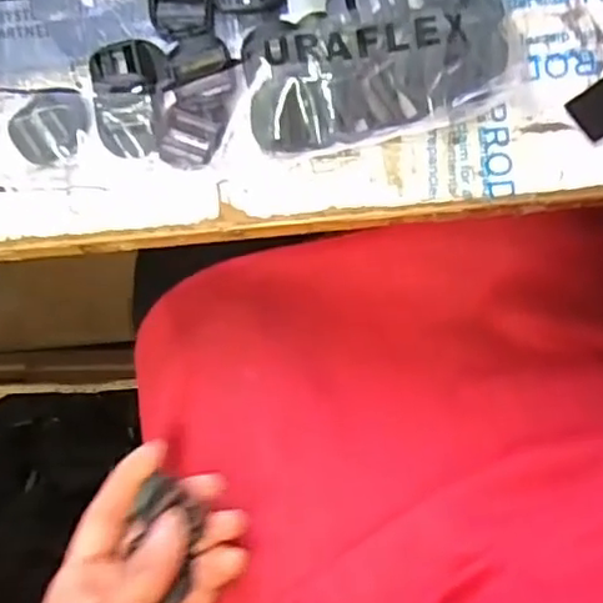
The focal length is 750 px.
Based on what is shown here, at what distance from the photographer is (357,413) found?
41.7 centimetres

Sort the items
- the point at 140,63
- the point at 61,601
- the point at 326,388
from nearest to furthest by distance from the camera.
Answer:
1. the point at 61,601
2. the point at 140,63
3. the point at 326,388

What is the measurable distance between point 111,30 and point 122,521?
245 millimetres

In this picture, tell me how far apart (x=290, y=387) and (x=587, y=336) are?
0.179 meters

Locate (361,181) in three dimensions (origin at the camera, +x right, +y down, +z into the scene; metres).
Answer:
(0.030, -0.059, 0.365)

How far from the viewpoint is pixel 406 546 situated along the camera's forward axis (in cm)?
35.6

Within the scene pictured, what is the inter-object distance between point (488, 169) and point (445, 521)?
0.566 feet

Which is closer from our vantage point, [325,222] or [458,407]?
[325,222]

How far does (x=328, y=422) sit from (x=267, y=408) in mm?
34

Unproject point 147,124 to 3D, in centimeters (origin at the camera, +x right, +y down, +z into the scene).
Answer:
(-7.5, -8.8, 37.4)

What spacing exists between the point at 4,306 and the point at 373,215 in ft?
2.542

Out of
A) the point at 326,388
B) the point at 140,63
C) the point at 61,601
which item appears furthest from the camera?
the point at 326,388

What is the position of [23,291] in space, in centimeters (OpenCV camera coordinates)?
(-36.9, -1.3, 101.9)

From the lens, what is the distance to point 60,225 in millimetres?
377

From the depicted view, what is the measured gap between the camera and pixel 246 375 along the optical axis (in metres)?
0.416

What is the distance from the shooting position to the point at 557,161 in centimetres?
35.1

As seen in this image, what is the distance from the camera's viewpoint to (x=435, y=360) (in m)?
0.441

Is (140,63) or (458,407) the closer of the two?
(140,63)

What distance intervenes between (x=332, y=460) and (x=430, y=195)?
148mm

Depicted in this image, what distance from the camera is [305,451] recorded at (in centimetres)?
39.8

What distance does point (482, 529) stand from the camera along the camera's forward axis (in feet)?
1.147

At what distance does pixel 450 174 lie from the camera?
1.177ft

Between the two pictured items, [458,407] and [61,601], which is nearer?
[61,601]
